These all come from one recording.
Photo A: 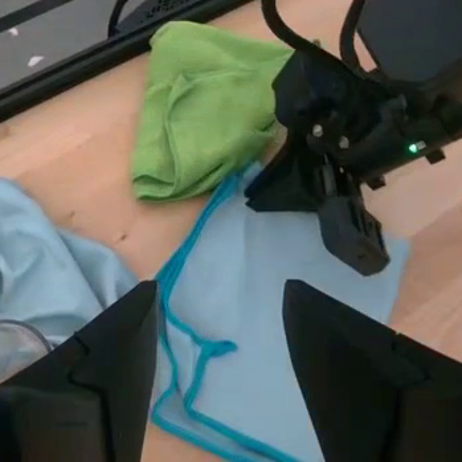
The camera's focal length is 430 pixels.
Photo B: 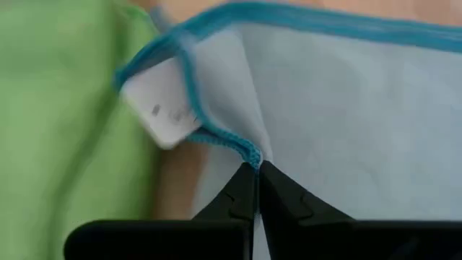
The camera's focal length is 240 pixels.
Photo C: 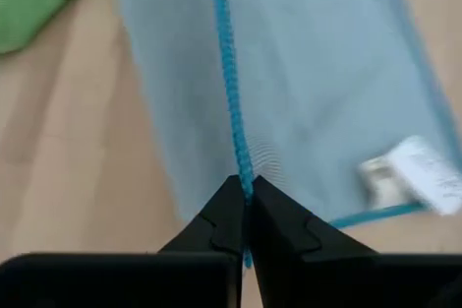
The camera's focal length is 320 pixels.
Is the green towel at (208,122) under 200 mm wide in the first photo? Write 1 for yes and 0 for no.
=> 1
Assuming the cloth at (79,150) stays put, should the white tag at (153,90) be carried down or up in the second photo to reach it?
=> down
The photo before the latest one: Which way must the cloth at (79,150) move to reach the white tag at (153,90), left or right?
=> right
